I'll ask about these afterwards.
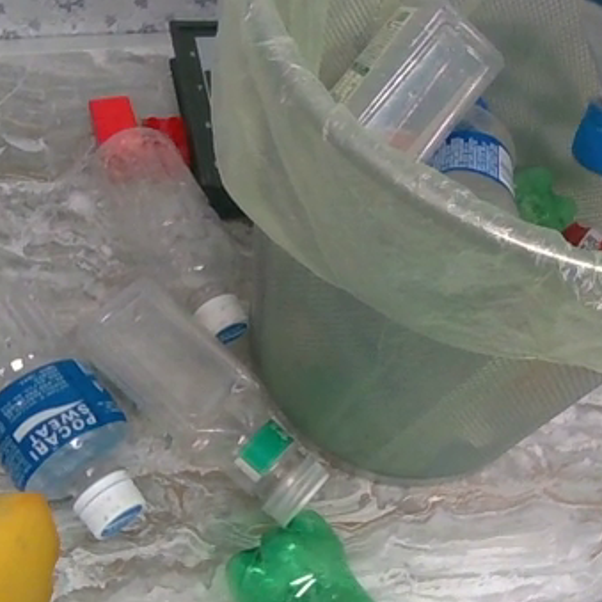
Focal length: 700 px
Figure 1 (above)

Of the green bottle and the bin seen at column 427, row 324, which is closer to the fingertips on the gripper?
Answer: The bin.
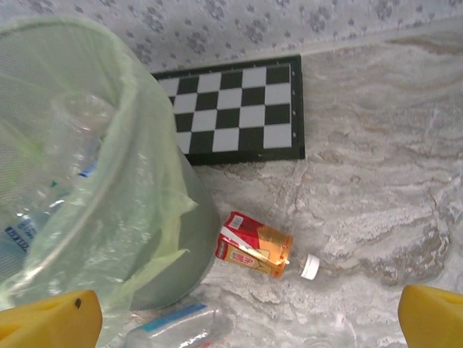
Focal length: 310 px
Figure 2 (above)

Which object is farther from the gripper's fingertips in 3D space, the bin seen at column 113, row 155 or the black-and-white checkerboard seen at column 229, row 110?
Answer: The black-and-white checkerboard.
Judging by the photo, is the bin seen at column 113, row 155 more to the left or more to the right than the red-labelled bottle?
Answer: Left.
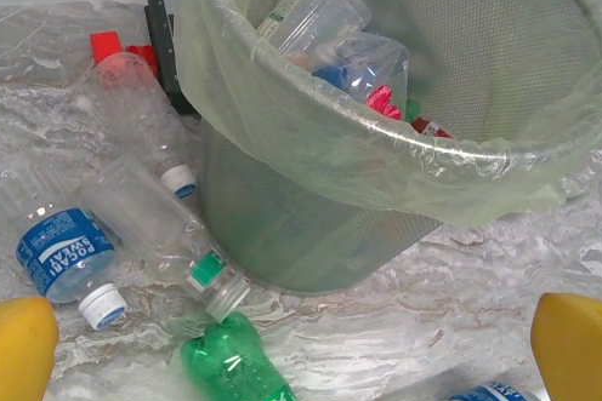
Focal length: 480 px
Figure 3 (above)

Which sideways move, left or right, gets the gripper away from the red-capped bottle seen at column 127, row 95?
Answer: Right.
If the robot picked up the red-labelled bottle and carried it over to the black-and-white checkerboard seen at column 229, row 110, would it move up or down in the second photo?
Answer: Up.
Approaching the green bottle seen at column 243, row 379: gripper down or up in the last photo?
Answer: Down.
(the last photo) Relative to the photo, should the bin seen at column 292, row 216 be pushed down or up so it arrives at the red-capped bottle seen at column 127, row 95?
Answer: Up.
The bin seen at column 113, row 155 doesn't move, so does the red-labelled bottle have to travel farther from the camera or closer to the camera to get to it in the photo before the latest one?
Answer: Closer.
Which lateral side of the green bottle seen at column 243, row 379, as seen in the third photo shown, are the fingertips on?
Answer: Right.
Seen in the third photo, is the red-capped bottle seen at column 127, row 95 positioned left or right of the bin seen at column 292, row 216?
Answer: Left.
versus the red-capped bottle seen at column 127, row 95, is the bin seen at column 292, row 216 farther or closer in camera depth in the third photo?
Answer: Closer.
